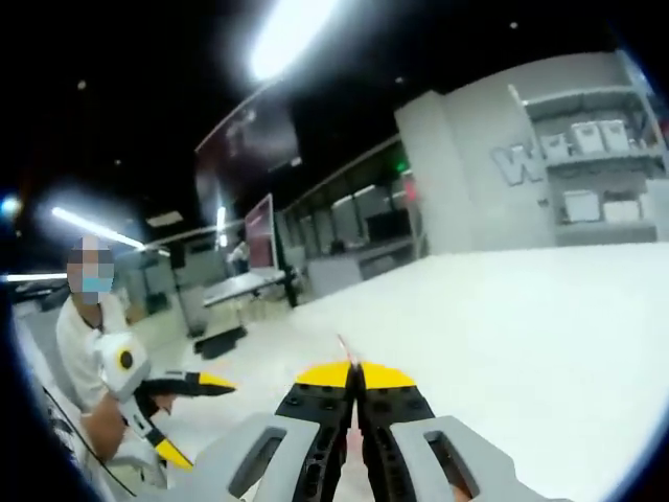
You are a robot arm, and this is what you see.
depth of the spot at (336, 72)
A. 212 centimetres
B. 303 centimetres
A.
From where this photo was taken, how far away is the spot at (337, 89)?
A. 130 centimetres
B. 246 centimetres
C. 69 centimetres
B.
Estimate the true distance between the spot at (212, 206) and the spot at (445, 90).
A. 707 centimetres
B. 1343 centimetres
C. 372 centimetres
C.
In this image, is the spot at (350, 331) over 20 centimetres away from the camera?
A. No
B. Yes
B.
Would the spot at (204, 418) be more than 9 centimetres from the camera in this shot?
A. No
B. Yes
B.
